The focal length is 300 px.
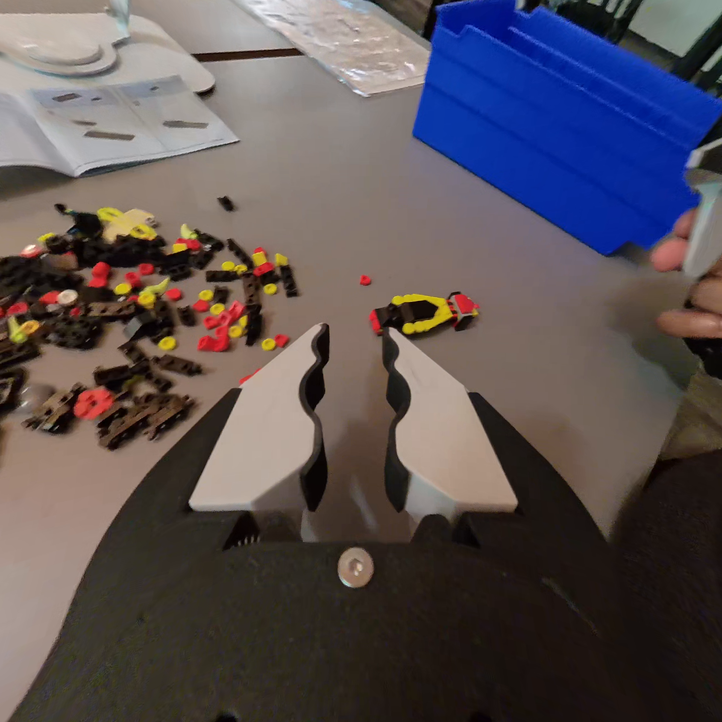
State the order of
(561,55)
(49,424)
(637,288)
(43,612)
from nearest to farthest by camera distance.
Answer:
(43,612), (49,424), (637,288), (561,55)

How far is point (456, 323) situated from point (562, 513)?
0.610ft

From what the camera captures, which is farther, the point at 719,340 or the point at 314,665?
the point at 719,340

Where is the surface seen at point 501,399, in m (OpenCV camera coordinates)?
(0.100, 0.027, 0.217)

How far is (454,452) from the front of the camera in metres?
0.075

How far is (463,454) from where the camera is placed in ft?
0.244

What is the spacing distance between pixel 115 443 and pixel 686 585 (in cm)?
28.6

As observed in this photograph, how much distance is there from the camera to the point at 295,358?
109 mm

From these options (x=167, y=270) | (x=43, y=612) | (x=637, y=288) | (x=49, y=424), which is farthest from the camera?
(x=637, y=288)

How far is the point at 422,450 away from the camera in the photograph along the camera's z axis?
7.5cm

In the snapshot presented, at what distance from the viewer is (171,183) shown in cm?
24.6

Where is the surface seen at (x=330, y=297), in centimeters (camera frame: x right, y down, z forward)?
(-2.3, -4.8, 22.7)

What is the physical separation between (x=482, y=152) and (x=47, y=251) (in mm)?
394

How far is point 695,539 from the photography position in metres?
0.159

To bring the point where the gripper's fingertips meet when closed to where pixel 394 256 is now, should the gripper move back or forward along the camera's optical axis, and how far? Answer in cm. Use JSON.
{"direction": "forward", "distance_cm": 11.0}

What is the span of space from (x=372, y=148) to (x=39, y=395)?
0.357m

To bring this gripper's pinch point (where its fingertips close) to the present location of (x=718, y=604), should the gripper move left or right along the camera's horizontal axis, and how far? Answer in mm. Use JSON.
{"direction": "right", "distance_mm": 162}

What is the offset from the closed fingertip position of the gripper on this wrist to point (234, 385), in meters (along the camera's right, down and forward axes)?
(-0.076, 0.029, 0.028)

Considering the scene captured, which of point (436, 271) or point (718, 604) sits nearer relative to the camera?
point (718, 604)

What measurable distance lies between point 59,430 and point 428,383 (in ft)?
0.588

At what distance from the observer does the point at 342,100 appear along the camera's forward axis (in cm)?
37.0

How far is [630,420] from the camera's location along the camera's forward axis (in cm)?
23.2

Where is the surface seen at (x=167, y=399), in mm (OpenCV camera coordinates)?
(-106, 21, 166)

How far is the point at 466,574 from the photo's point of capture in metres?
0.049

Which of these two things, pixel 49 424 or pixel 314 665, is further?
pixel 49 424

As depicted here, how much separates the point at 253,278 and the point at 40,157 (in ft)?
0.572

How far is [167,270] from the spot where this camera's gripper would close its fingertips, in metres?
0.146
